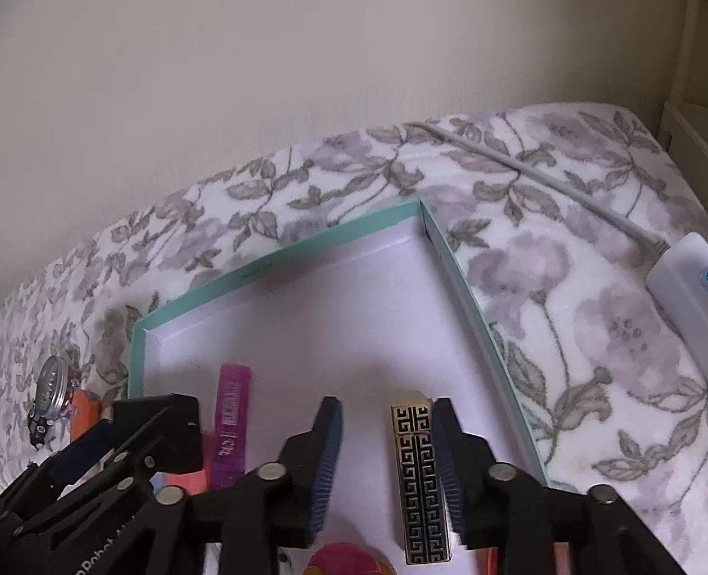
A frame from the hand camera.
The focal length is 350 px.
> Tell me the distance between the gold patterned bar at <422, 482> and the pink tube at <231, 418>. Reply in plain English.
Straight-line distance, the gold patterned bar at <422, 482> to the pink tube at <231, 418>: 11.7 cm.
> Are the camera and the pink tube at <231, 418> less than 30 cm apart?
yes
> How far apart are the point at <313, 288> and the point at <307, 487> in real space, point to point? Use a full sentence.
The actual distance between the point at <313, 288> and the point at <307, 487> is close to 16.3 cm.
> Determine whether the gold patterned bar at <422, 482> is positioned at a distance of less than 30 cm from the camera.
yes
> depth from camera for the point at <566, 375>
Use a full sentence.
The point at <566, 375> lies at roughly 15.4 cm from the camera.
